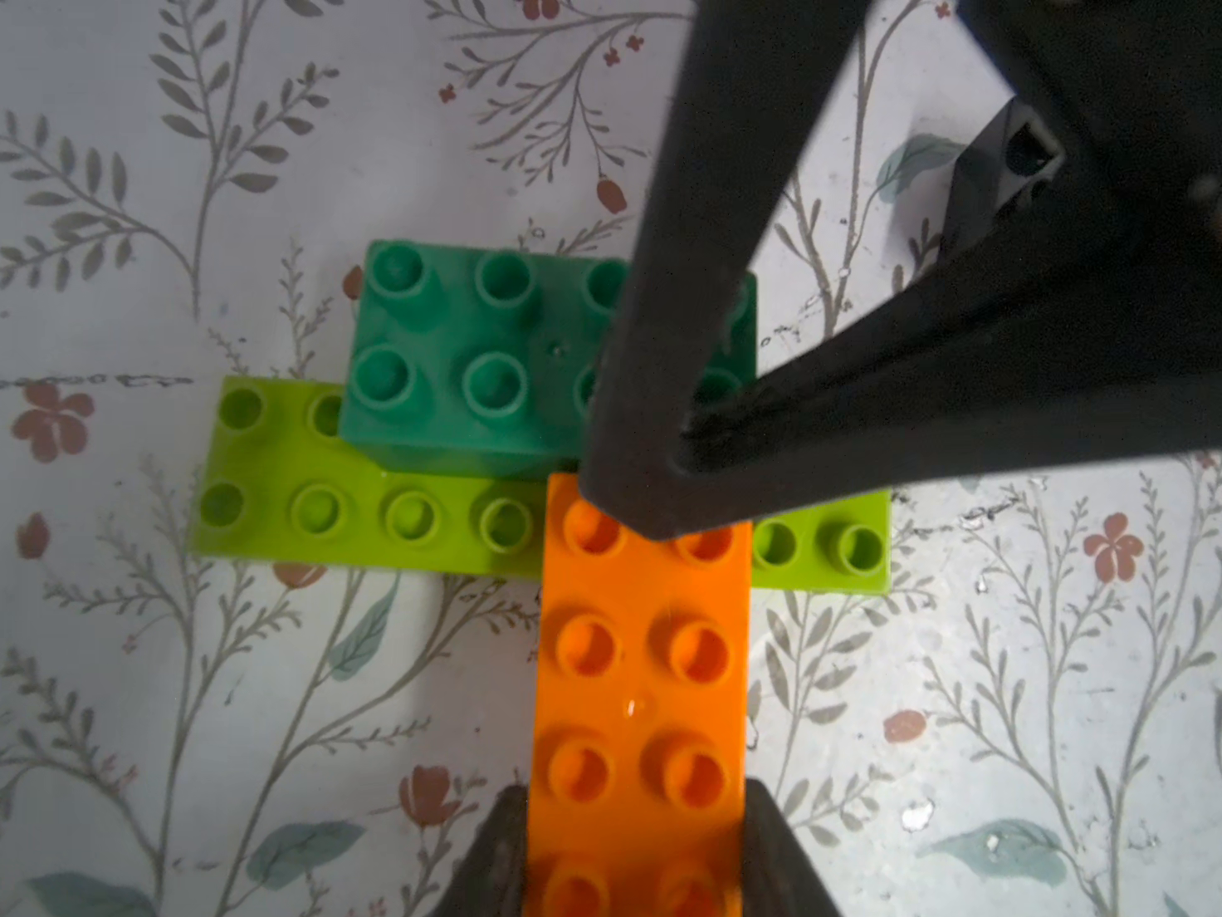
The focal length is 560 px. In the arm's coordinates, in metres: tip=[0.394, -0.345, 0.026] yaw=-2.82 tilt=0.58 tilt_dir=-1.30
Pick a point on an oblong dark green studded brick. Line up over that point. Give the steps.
Oblong dark green studded brick: pixel (469, 370)
Spot straight below the gripper: (641, 808)
Error right in the picture ≈ -0.026 m
Error up in the picture ≈ 0.067 m
Picture right, in the arm's axes = (cos(yaw), sin(yaw)) = (cos(-2.82), sin(-2.82)) = (-0.949, -0.316)
Picture up, in the arm's axes = (-sin(yaw), cos(yaw)) = (0.316, -0.949)
Move = error right × picture right + error up × picture up = -0.026 × (-0.949, -0.316) + 0.067 × (0.316, -0.949) = (0.046, -0.055) m
Target = tip + move = (0.394, -0.345) + (0.046, -0.055) = (0.440, -0.400) m
Length of the move = √(0.046² + (-0.055)²) = 0.072 m
Lined up to begin with (within 0.02 m)? 0.072 ≥ 0.02, so no
